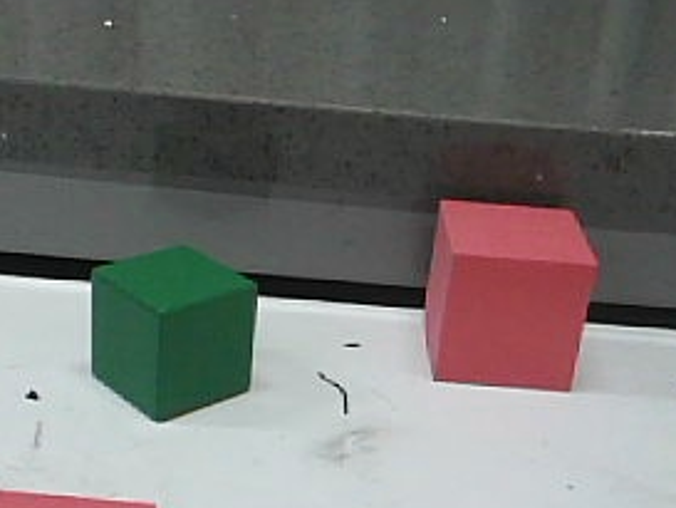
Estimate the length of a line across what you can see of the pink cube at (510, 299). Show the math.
Real span ≈ 7.9 cm
Edges: (504, 385), (518, 207)
Apparent span = √((518 − 504)² + (385 − 207)²) = 179 px
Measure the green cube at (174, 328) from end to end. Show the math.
Real span ≈ 6.8 cm
Edges: (174, 249), (174, 415)
Apparent span = 415 − 249 = 166 px
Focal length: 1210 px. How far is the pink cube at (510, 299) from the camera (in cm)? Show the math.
Distance from the camera = focal length × real span / apparent span = 1210 × 7.9 / 179 = 53.4 cm
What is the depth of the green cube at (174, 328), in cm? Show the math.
Distance from the camera = focal length × real span / apparent span = 1210 × 6.8 / 166 = 49.6 cm
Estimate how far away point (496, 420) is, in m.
0.50
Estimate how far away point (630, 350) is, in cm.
56.2
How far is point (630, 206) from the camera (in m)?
0.55
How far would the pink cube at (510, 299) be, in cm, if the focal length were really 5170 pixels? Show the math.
Distance from the camera = focal length × real span / apparent span = 5170 × 7.9 / 179 = 228.2 cm
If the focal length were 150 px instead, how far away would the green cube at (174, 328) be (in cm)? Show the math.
Distance from the camera = focal length × real span / apparent span = 150 × 6.8 / 166 = 6.1 cm
